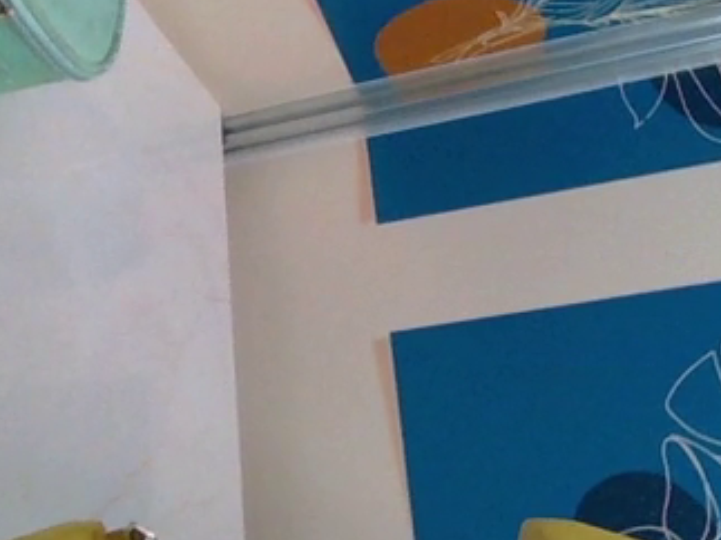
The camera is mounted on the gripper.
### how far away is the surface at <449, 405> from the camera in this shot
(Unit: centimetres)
The surface at <449, 405> sits about 79.5 centimetres away.

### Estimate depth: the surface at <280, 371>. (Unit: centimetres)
The depth is 83.7 centimetres.

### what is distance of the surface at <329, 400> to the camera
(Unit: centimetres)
That's 81.8 centimetres.

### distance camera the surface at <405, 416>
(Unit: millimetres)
Close to 800 millimetres.

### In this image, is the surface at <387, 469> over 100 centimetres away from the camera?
no

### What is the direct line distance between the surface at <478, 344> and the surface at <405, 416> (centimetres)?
Straight line: 9.3 centimetres.

